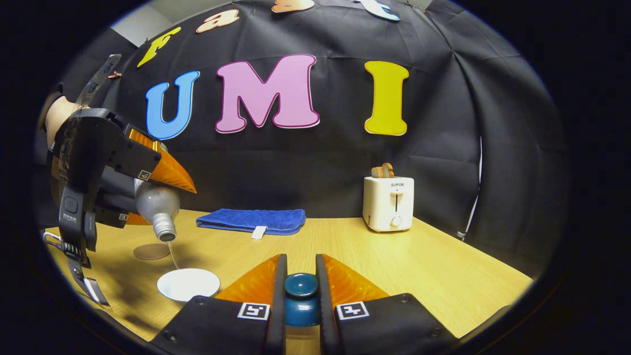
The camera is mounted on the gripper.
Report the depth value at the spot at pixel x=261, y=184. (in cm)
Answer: 66.8 centimetres
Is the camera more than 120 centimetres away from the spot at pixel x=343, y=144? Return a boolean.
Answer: false
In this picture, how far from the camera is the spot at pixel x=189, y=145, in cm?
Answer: 61.9 centimetres
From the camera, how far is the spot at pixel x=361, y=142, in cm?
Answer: 62.5 centimetres
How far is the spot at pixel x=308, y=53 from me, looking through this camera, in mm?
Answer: 535 millimetres
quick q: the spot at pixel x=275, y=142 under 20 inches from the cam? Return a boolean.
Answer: false
